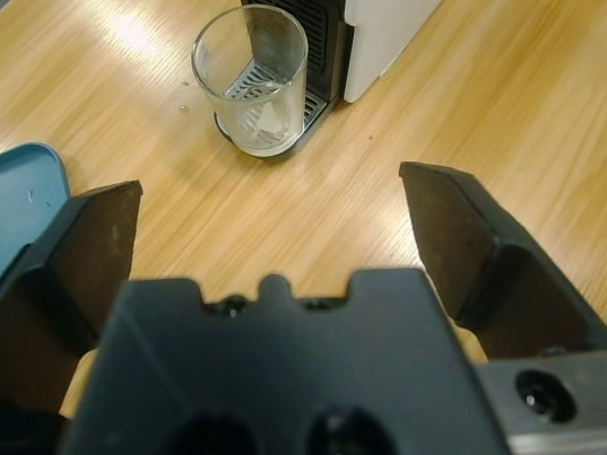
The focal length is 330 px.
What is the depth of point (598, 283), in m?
0.246
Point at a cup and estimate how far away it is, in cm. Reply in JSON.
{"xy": [265, 98], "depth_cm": 21.3}
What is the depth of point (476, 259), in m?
0.079
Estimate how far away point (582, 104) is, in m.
0.287
